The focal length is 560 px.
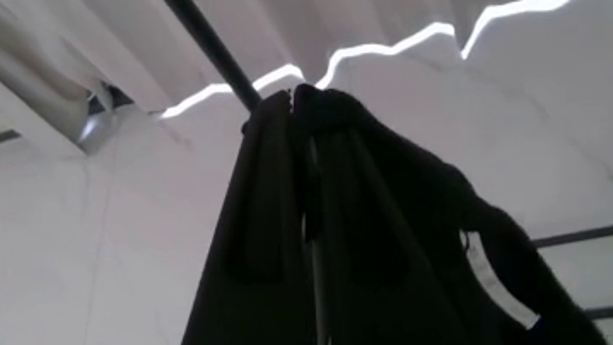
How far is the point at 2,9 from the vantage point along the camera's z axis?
1.36 m

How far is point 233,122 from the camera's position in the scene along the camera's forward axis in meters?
1.61

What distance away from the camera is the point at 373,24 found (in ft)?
4.96

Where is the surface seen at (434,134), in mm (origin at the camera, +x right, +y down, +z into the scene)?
(313, -97, 1405)

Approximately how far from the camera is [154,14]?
1431 mm

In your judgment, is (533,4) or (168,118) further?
(168,118)

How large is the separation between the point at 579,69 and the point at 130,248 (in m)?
1.24

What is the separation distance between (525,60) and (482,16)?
0.559ft

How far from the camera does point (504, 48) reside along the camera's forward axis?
1.44 m

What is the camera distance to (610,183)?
48.20 inches

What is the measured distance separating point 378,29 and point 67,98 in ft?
3.23

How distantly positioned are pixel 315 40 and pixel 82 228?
2.919 feet

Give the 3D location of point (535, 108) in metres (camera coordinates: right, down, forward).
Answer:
(0.532, -0.153, 1.348)

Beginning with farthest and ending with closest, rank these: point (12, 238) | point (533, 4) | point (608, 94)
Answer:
point (12, 238) > point (533, 4) > point (608, 94)

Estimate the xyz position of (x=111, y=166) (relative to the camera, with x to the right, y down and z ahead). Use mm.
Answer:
(-614, -18, 1704)

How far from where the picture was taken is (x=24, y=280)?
1.63 meters

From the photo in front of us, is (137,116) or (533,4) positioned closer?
(533,4)

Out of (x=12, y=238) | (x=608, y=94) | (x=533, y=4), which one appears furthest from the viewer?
(x=12, y=238)

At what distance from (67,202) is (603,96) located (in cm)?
150.1

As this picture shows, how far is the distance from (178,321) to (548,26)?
1182 mm

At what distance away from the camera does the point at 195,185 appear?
1.57 metres

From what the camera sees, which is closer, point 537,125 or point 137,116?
point 537,125

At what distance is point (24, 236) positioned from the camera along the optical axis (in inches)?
67.10
